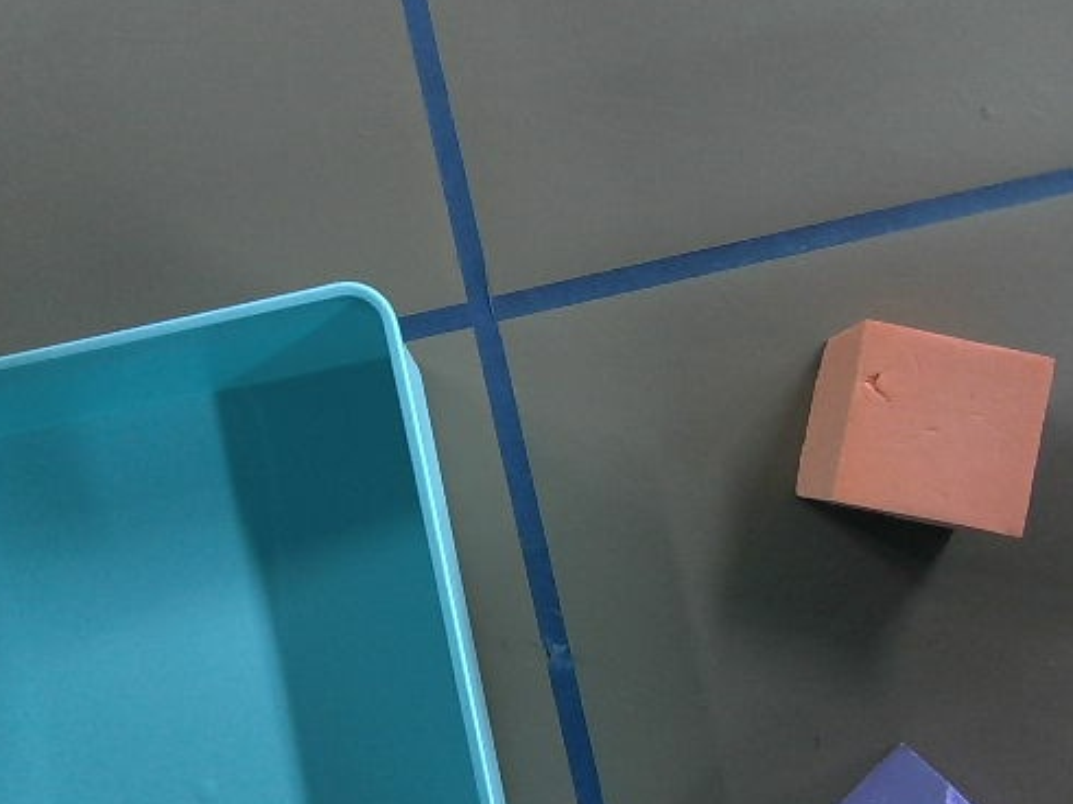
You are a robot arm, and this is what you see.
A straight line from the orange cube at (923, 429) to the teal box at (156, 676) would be 29 centimetres long.
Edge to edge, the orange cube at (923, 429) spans 7 centimetres.
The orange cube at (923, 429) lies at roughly 33 centimetres from the camera.
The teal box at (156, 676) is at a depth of 39 centimetres.
